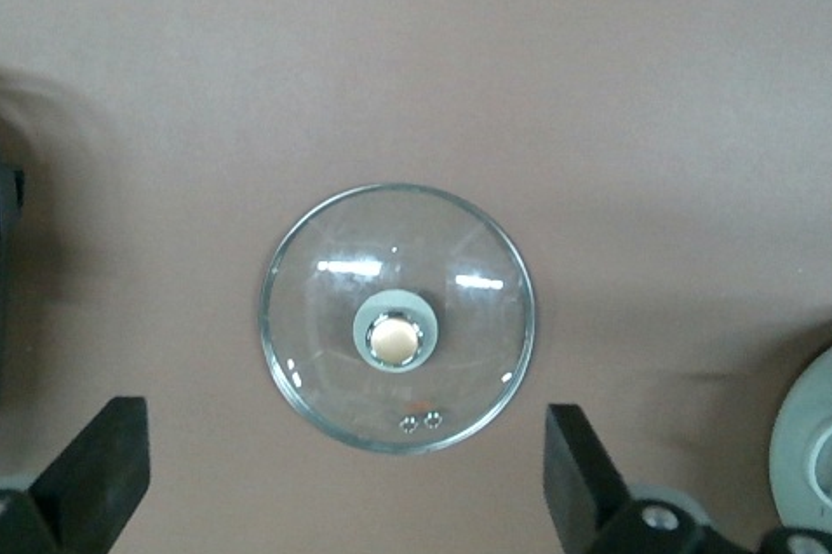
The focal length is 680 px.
- the lid at pixel (x=397, y=304) lateral offset relative to the gripper (centimetres; use signs: + is right): 1.6
- forward distance from the gripper tips along the gripper's pointing direction to the lid at pixel (x=397, y=304) (centimetres): 38.5
